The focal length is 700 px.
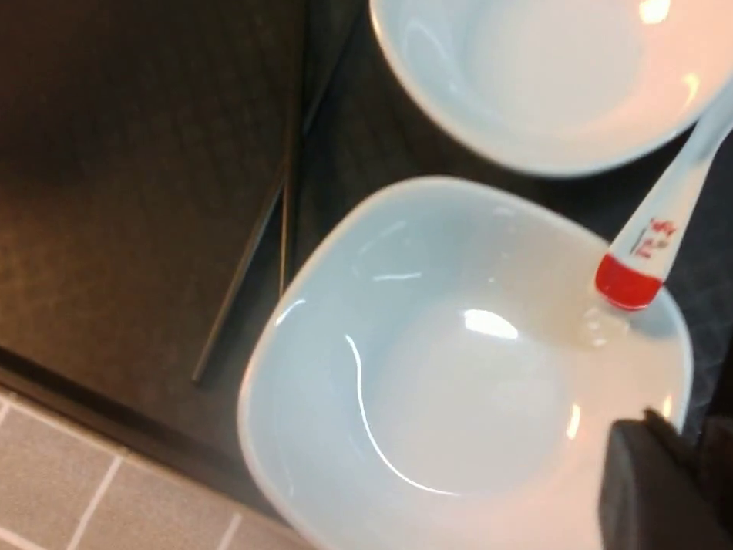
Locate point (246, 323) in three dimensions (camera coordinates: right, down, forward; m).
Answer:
(-0.045, 0.018, 0.265)

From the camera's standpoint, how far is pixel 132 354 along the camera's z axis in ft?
0.878

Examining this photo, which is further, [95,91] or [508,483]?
[95,91]

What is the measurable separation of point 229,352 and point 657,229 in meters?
0.157

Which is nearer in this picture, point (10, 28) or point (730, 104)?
point (730, 104)

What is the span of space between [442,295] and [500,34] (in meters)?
0.116

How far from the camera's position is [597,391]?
0.738 ft

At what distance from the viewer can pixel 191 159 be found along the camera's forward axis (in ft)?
0.954

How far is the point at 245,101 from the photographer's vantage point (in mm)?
296

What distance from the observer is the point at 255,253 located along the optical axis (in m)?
0.274

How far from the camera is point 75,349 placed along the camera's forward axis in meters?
0.272

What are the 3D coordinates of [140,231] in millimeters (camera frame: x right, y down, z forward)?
(-88, -17, 283)

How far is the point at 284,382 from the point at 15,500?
0.112m

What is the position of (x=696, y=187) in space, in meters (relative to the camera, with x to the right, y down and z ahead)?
(0.113, -0.030, 0.233)

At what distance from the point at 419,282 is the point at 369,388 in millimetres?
41

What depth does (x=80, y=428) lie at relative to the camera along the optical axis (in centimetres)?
26.4

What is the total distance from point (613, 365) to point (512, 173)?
0.086 m

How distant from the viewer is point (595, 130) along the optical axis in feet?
0.834

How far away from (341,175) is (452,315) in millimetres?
75

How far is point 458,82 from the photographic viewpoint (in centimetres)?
27.8
